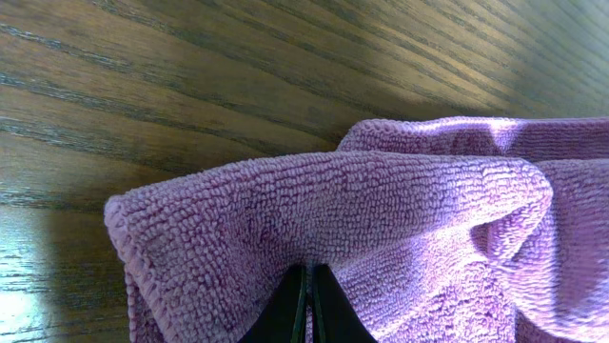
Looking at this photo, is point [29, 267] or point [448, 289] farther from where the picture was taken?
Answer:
point [448, 289]
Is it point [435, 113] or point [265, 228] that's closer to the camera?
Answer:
point [265, 228]
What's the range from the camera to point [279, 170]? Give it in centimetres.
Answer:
approximately 8.3 centimeters
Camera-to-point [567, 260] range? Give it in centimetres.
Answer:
approximately 11.4 centimeters
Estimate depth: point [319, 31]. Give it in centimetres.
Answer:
approximately 9.6 centimeters
